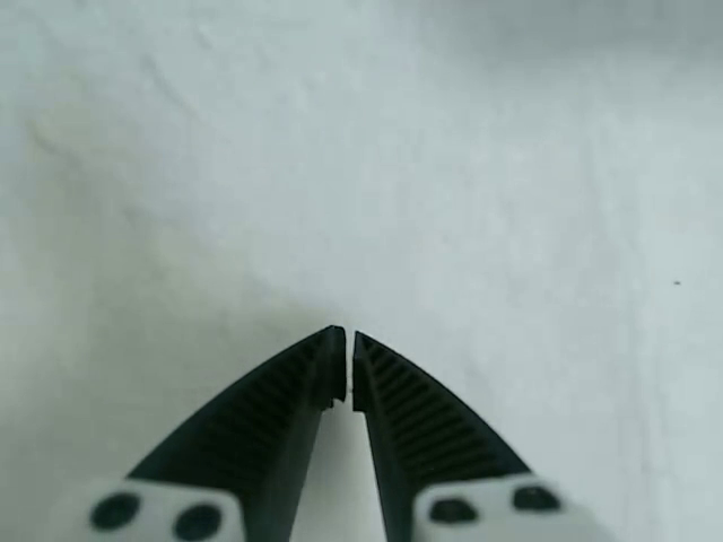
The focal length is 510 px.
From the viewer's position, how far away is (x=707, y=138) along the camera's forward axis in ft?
0.44

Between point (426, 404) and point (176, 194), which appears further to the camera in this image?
point (176, 194)

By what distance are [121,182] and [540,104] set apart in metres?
0.12

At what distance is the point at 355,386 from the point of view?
11.8 cm

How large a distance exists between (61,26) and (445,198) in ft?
0.41

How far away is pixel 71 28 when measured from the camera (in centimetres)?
15.1

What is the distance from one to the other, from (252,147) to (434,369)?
0.257 ft

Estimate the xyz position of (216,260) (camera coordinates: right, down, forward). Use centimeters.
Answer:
(-3.8, -0.1, 14.1)

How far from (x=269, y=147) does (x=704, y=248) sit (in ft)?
0.38

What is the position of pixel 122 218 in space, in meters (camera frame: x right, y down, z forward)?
(-0.065, -0.013, 0.144)

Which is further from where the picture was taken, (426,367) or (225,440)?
(426,367)

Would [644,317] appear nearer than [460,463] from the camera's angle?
No

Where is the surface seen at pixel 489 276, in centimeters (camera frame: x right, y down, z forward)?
(3.5, 0.3, 13.4)

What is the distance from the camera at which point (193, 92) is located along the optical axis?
14.6cm

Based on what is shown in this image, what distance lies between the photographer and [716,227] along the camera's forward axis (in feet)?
0.43

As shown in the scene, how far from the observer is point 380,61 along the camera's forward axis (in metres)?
0.14

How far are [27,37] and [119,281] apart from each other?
0.08 m

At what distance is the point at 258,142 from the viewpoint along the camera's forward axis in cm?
14.3

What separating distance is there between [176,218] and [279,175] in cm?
3.1

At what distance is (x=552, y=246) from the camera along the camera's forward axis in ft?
0.44

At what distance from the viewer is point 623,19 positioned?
0.14 metres
